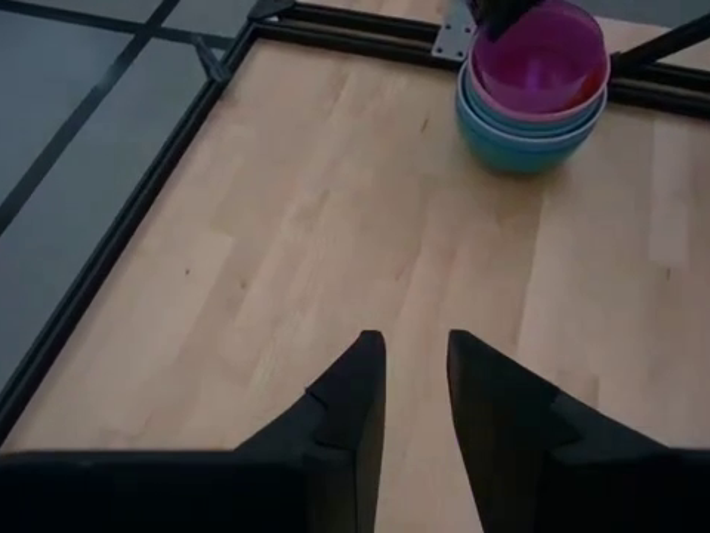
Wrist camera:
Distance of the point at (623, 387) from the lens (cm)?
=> 47.3cm or so.
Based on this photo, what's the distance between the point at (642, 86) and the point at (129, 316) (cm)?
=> It's about 73.0cm.
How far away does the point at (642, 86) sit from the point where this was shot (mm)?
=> 647mm.
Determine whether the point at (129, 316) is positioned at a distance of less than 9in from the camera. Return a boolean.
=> false
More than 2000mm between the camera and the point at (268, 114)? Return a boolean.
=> false
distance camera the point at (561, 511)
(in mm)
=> I'd estimate 57mm.
